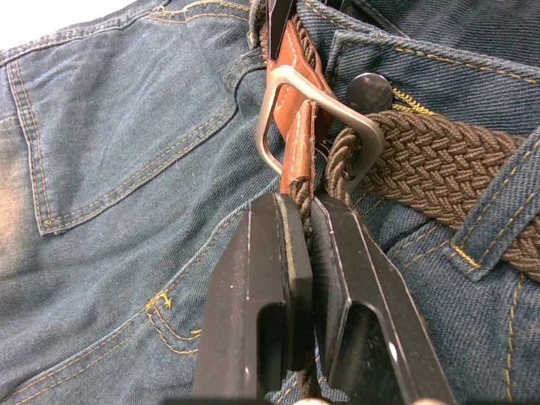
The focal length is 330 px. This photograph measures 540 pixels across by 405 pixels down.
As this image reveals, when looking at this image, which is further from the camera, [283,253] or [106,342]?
[106,342]

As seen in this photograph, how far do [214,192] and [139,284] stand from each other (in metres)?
0.064

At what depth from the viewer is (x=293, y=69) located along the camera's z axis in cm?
9.7

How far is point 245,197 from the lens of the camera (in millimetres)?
158

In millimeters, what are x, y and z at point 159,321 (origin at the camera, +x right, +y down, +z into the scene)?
(-53, 59, 163)

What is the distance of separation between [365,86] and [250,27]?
0.103 meters

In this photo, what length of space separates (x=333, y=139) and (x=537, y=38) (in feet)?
0.242

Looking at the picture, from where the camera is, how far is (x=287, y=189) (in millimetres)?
88

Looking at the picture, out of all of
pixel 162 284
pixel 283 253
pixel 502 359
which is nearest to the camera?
pixel 283 253

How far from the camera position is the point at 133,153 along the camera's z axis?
0.714 ft

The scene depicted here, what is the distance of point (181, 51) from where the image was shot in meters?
0.230

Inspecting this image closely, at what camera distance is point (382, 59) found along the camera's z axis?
104mm

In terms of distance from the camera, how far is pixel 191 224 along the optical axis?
169 millimetres

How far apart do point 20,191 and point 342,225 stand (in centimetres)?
24.1

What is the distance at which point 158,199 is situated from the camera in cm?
19.3

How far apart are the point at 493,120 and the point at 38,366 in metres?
0.244

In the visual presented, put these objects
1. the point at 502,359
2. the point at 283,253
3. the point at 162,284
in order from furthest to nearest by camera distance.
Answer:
1. the point at 162,284
2. the point at 502,359
3. the point at 283,253

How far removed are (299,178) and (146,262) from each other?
0.126 metres

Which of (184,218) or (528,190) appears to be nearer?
(528,190)

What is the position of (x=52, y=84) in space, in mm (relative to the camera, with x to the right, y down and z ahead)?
(-164, -88, 253)

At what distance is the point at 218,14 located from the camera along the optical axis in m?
0.211

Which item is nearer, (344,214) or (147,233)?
(344,214)

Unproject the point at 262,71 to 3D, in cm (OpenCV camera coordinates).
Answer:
(-0.2, -6.7, 17.2)
